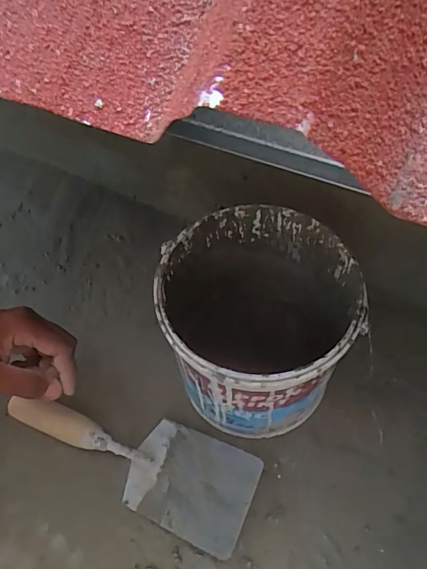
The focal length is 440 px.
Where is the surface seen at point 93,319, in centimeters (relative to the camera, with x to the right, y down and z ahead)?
(-15.9, 4.7, 57.7)

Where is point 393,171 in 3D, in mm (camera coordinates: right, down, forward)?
(48, -30, 115)

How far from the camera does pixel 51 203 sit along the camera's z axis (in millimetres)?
686

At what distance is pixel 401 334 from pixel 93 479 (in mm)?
395

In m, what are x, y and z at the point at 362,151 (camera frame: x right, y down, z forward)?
(0.036, -0.032, 0.105)

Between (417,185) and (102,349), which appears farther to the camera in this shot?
(102,349)

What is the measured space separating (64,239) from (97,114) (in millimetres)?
538

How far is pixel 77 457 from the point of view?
49.0cm

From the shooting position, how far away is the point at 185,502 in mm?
436

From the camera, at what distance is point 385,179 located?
11.4cm

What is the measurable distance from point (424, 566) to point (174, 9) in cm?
50.2

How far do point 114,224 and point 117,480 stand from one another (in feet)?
1.149

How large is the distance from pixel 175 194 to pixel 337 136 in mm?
530

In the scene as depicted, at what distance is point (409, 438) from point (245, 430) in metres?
0.180

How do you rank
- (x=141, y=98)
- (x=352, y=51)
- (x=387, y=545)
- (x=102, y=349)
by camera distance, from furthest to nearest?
(x=102, y=349) > (x=387, y=545) > (x=141, y=98) > (x=352, y=51)

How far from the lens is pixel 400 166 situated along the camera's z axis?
11.7 cm

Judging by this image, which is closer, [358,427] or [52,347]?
[52,347]

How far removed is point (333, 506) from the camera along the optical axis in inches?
17.75

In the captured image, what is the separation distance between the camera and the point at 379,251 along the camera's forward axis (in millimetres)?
545

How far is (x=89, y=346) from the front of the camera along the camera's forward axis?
56.3cm

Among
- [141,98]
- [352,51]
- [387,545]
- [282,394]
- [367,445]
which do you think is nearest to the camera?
[352,51]

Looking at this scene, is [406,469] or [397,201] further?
[406,469]

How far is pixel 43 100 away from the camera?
0.497 ft
